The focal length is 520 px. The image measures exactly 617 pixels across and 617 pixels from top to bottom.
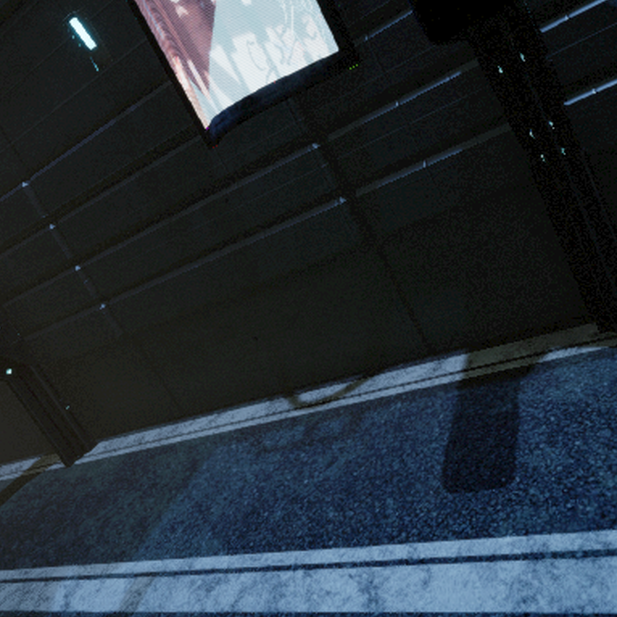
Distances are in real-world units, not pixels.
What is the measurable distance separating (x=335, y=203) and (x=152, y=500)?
591 cm

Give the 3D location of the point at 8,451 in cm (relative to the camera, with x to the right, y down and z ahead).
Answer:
(-845, 396, 1567)

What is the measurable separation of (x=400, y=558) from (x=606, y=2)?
6.44 metres

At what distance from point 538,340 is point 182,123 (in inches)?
255

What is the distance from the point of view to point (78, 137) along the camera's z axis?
9545 mm

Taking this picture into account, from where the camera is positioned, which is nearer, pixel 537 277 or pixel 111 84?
pixel 537 277

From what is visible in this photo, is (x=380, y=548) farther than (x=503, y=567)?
Yes

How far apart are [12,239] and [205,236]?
192 inches

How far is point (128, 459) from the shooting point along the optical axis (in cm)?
1148

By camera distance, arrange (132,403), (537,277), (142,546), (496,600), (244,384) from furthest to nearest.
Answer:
1. (132,403)
2. (244,384)
3. (142,546)
4. (537,277)
5. (496,600)

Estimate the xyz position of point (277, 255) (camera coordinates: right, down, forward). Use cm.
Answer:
(-49, -93, 869)

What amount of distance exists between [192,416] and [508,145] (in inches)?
342

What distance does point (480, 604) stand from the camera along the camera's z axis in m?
4.61

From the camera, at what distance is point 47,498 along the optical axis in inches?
466

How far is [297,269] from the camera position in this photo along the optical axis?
875 centimetres

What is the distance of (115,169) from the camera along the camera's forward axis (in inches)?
361

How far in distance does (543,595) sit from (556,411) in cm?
227

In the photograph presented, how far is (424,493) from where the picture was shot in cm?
606

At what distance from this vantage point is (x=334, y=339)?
30.6ft

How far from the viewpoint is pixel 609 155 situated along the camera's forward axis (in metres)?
6.24

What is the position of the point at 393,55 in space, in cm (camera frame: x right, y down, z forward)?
(114, -336, 646)

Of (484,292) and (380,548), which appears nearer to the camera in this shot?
(380,548)

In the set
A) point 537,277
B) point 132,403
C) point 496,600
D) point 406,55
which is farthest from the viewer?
point 132,403
